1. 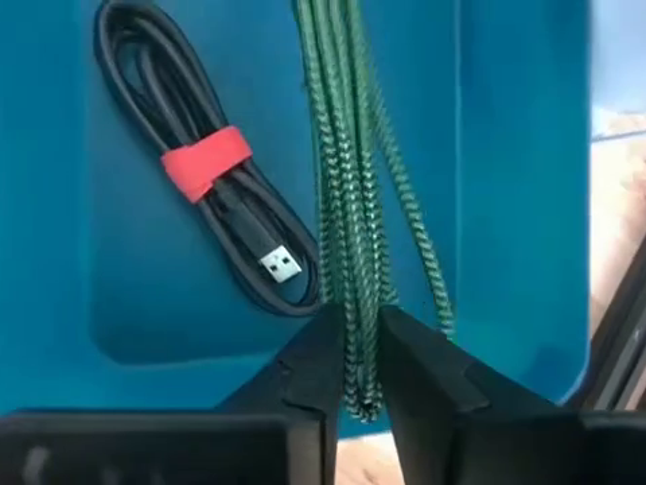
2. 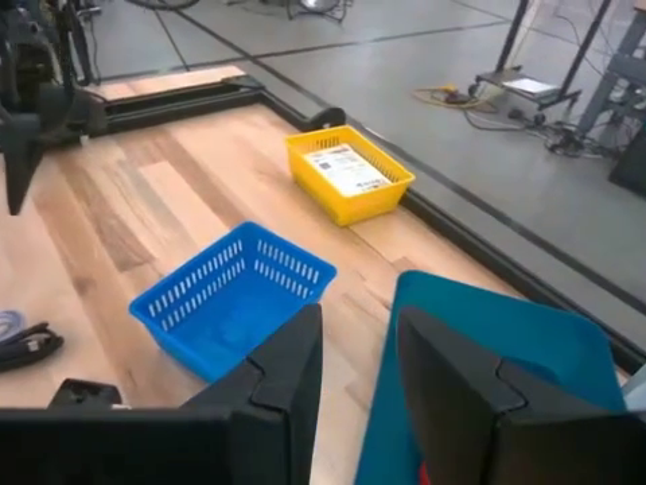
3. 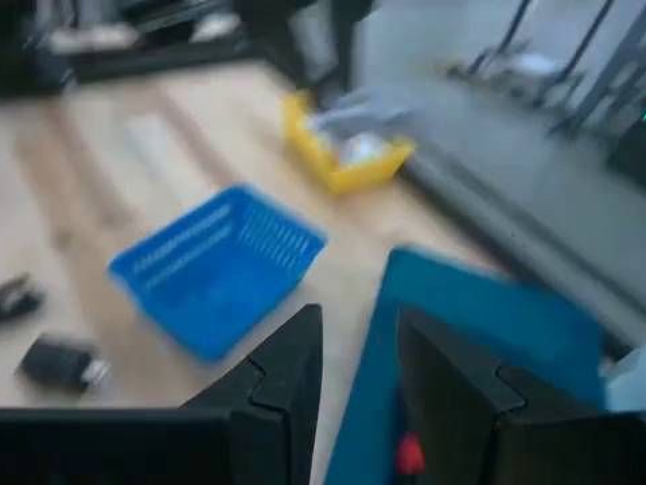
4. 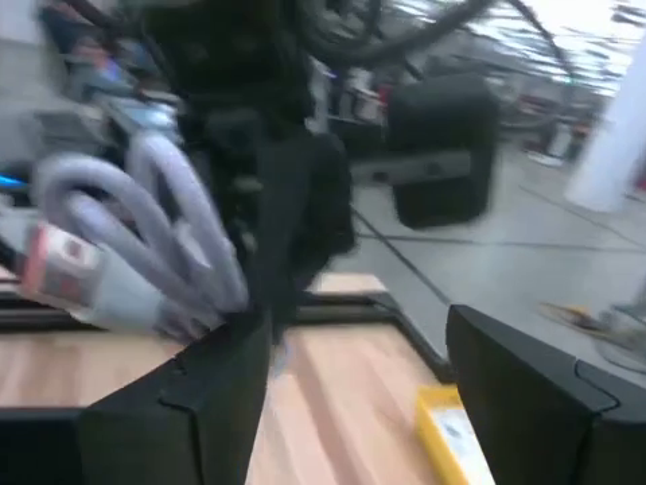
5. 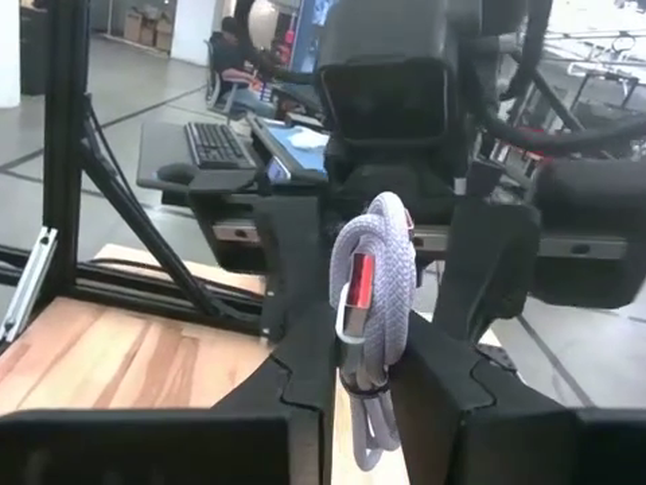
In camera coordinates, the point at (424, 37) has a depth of 15 cm.
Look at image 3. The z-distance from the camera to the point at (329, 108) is 23 cm.
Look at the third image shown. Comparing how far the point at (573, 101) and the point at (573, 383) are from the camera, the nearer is the point at (573, 383).
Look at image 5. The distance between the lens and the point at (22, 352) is 52 cm.
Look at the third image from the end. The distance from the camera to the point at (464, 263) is 50 cm.
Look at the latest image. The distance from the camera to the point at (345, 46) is 16 cm.
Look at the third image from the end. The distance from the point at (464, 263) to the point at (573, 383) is 17 cm.
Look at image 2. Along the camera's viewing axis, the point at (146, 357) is 38 cm out.
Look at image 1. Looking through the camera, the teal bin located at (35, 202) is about 13 cm away.
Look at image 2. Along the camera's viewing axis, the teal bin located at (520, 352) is 43 cm out.
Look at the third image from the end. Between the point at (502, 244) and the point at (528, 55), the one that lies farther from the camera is the point at (528, 55).
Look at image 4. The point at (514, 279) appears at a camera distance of 339 cm.
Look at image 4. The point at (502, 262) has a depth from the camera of 365 cm.
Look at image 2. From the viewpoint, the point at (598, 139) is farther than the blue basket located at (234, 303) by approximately 243 cm.
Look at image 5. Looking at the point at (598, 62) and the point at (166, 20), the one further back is the point at (166, 20).
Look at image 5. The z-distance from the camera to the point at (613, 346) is 303 cm.
